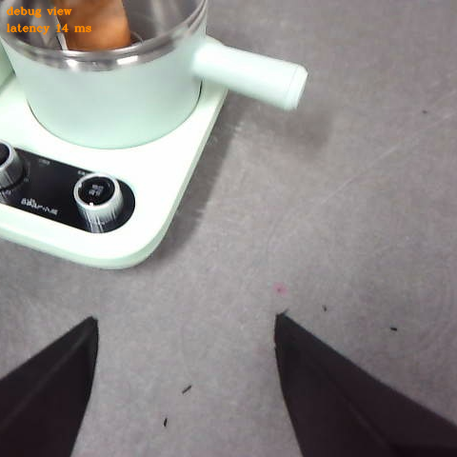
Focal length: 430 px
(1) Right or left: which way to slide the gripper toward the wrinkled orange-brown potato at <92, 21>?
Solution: Left.
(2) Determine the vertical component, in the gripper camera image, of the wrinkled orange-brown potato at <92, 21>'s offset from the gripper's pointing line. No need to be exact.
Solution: Up by 98 millimetres.
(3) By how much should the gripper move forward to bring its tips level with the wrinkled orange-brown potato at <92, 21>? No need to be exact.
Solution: 237 millimetres.
